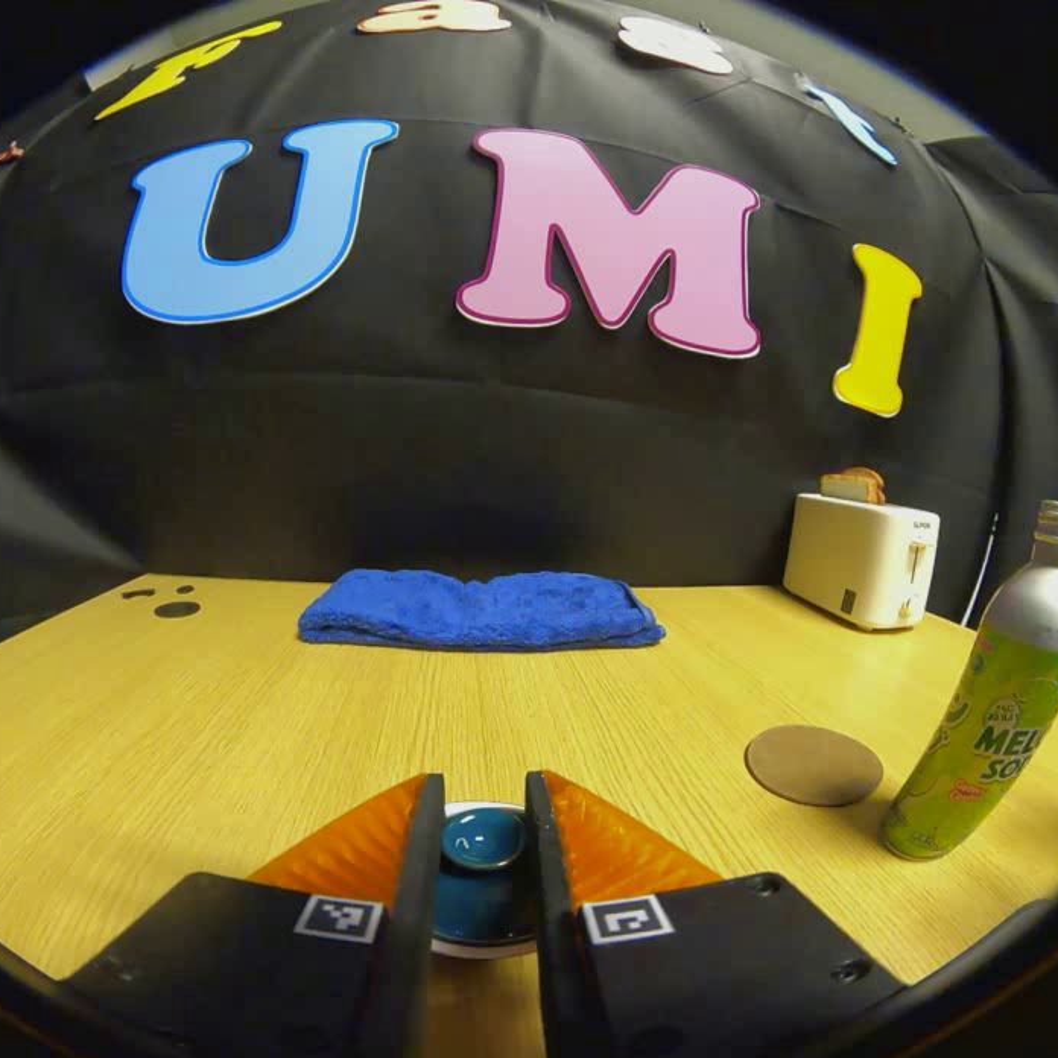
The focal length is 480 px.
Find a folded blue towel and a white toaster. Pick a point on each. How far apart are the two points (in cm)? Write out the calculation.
Folded blue towel: pixel (481, 610), depth ≈ 46.0 cm
White toaster: pixel (861, 558), depth ≈ 42.5 cm
Offset in the image plane ≈ 43.2 cm
Depth offset = 46.0 - 42.5 = 3.5 cm
Straight-line distance = sqrt(offset in the image plane^2 + depth offset^2) = sqrt(43.2^2 + 3.5^2) = 43.3 cm
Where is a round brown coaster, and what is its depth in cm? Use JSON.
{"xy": [814, 766], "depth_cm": 20.1}
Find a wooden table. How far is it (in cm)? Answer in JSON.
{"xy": [123, 716], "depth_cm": 23.1}
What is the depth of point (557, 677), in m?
0.352
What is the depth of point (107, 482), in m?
0.462
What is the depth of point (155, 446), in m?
0.455
